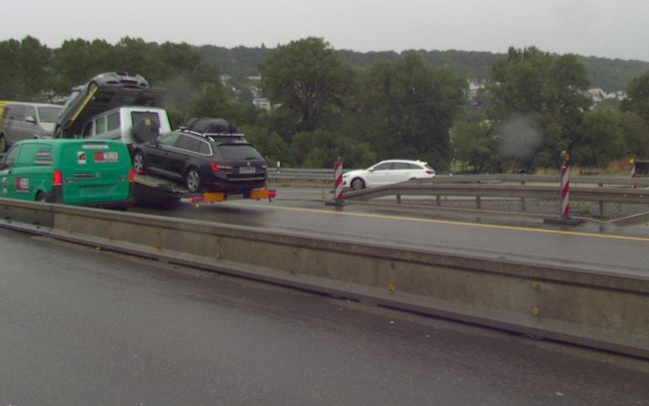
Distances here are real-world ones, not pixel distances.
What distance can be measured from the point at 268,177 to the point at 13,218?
5.50m

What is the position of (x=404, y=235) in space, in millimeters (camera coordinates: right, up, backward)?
(1503, -584, -12087)

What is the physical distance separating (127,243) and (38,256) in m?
1.27

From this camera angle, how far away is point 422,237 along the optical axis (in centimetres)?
1187

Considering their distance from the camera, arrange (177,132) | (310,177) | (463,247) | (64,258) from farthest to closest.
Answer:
1. (310,177)
2. (177,132)
3. (64,258)
4. (463,247)

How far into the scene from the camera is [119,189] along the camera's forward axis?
48.7 feet

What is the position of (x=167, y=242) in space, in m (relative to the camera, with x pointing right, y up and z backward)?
(-2.14, -0.51, -9.34)

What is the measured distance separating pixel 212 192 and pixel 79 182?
3021 mm

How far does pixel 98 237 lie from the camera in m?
10.9

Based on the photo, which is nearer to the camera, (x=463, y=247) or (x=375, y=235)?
(x=463, y=247)

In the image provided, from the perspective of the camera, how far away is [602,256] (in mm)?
9242

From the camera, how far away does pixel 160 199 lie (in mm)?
17400

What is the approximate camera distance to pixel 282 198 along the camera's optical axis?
1718 centimetres

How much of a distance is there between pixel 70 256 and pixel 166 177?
734 centimetres

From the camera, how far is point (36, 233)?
12632mm

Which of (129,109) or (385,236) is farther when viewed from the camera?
(129,109)

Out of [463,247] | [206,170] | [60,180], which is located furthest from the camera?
[206,170]

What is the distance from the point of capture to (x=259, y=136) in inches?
679

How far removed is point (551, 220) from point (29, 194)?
38.3 feet

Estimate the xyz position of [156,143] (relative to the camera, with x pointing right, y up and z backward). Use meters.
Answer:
(-4.86, 1.69, -19.49)

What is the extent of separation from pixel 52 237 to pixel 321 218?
5.87 metres

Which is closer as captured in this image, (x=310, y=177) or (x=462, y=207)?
(x=462, y=207)

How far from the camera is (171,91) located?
21.1m
